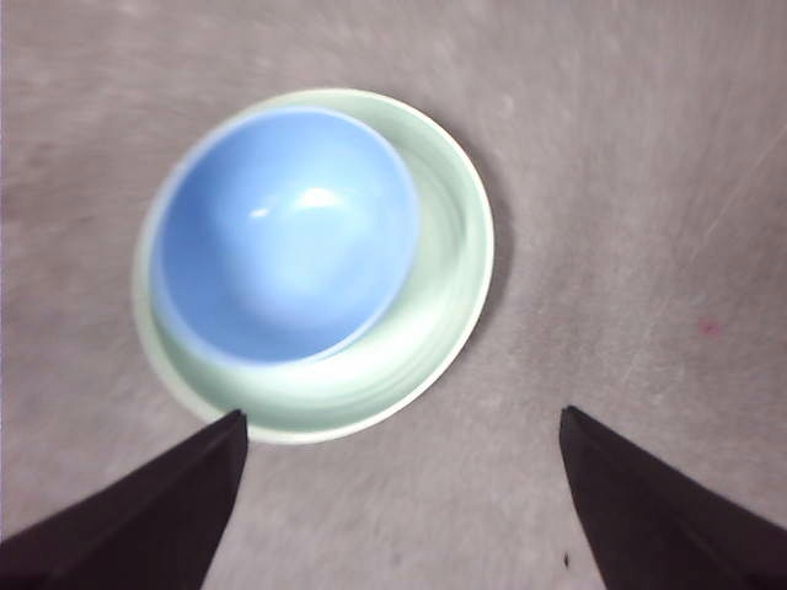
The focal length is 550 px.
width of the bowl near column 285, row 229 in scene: 5.4 in.
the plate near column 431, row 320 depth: 11.9 in.
